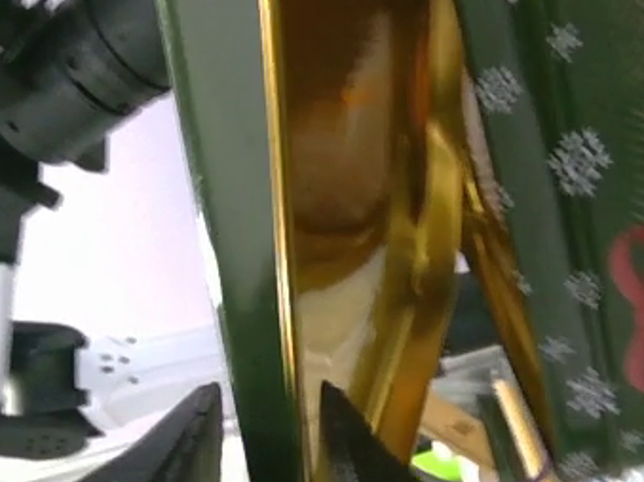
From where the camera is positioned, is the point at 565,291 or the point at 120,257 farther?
the point at 120,257

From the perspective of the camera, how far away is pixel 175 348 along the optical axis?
57.0 cm

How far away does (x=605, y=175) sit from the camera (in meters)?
0.129

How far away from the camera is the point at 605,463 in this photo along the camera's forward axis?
150mm

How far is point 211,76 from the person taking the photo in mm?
94

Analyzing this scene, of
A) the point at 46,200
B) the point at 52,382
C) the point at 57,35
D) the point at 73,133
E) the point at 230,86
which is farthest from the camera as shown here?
the point at 52,382

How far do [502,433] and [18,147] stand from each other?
2.032ft

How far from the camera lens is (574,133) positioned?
0.126 metres

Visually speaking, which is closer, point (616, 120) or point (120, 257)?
point (616, 120)

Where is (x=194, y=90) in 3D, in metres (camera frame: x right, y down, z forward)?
(-0.016, -0.019, 0.094)

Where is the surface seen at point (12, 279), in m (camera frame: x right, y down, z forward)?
(-0.177, 0.022, 0.419)

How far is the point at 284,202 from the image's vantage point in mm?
99

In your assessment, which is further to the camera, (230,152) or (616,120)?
(616,120)

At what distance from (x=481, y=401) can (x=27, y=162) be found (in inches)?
24.19

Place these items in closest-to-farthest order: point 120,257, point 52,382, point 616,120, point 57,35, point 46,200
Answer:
point 616,120, point 57,35, point 46,200, point 52,382, point 120,257

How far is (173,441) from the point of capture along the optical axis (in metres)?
0.108

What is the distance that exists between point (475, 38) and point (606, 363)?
0.066 metres

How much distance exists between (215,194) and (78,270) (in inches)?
31.45

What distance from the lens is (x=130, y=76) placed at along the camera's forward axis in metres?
0.317

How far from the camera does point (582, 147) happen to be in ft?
0.417

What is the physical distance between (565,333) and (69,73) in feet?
0.814

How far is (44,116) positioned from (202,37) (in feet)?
0.850

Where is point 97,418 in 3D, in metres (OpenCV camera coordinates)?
(-0.172, 0.136, 0.556)
